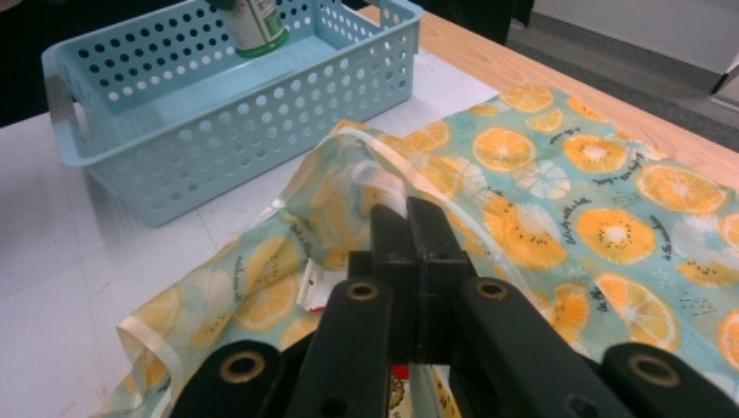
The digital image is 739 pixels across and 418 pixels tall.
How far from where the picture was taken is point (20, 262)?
0.296 metres

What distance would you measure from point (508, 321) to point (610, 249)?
22.8 cm

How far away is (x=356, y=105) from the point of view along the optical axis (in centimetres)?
34.3

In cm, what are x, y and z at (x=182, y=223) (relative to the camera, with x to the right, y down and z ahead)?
(-15.1, 1.2, 30.5)

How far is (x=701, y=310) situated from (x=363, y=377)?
0.845ft

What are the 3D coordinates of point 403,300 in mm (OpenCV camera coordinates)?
(7, 20, 82)

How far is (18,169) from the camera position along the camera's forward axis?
0.370m

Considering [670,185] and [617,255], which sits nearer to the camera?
[617,255]

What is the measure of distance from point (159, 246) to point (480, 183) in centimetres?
25.4

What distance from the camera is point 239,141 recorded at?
0.963 feet

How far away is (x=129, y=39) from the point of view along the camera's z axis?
0.381 metres

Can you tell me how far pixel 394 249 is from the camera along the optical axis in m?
0.087

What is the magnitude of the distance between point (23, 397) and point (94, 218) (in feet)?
0.464

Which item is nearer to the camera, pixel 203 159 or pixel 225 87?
pixel 203 159

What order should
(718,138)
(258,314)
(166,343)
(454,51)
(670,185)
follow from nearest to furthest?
(166,343) → (258,314) → (670,185) → (454,51) → (718,138)

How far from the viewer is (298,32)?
0.474 meters

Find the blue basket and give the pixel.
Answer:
(196, 112)

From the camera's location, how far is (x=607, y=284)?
23.3 cm

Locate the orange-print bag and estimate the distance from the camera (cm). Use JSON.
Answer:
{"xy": [558, 164], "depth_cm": 29.9}
